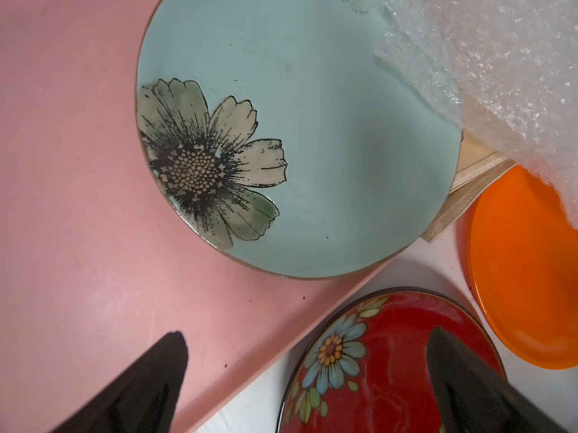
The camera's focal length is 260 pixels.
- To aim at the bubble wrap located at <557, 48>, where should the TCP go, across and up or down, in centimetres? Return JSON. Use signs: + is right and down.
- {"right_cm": 15.2, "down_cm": -9.4}
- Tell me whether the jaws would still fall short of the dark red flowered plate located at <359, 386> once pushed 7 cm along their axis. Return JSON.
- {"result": false}
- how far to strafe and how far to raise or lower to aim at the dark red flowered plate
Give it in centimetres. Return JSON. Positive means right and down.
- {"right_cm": 3.5, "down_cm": 8.9}
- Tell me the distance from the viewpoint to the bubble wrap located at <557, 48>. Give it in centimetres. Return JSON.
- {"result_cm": 15.5}
